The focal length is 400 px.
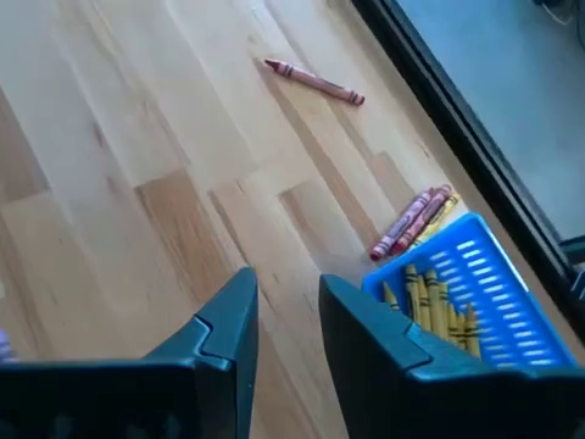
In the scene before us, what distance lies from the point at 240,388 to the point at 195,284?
7.39 inches

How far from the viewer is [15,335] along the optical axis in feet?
0.653

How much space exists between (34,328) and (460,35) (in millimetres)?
2250

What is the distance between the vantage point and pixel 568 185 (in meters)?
1.920

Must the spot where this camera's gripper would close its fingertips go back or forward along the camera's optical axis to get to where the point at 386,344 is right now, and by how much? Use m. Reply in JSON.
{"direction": "back", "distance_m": 0.041}

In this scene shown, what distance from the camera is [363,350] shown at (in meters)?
0.076

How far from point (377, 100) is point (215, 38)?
0.152 m

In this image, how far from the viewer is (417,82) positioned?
38.0cm

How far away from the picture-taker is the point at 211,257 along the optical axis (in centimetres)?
25.6

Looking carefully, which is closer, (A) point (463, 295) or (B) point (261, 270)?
(B) point (261, 270)

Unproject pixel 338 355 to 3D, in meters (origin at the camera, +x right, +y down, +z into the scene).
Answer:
(0.010, 0.031, 0.090)

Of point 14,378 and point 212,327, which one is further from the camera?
point 212,327

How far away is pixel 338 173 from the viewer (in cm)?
31.9

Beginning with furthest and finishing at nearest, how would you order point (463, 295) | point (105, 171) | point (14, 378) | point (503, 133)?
point (503, 133), point (463, 295), point (105, 171), point (14, 378)

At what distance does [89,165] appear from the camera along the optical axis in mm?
244

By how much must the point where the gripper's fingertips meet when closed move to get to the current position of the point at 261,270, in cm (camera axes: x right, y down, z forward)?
(-2.3, 1.6, 15.7)

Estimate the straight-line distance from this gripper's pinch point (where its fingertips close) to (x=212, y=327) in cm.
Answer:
4.3

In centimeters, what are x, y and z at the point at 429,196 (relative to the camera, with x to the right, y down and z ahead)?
(11.4, -1.9, 34.2)

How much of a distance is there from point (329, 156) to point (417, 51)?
0.490 feet

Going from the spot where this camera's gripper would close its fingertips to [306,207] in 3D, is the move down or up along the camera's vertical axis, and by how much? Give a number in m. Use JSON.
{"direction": "up", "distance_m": 0.027}

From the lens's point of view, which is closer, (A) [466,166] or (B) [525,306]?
(B) [525,306]

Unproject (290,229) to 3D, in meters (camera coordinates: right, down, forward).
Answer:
(-0.002, 0.007, 0.286)

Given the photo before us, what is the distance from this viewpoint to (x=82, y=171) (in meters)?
0.241

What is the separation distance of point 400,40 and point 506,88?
192.4 cm

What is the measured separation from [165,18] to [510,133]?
1.937m

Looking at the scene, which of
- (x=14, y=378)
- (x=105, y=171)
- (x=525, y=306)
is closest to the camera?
(x=14, y=378)

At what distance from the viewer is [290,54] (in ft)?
1.122
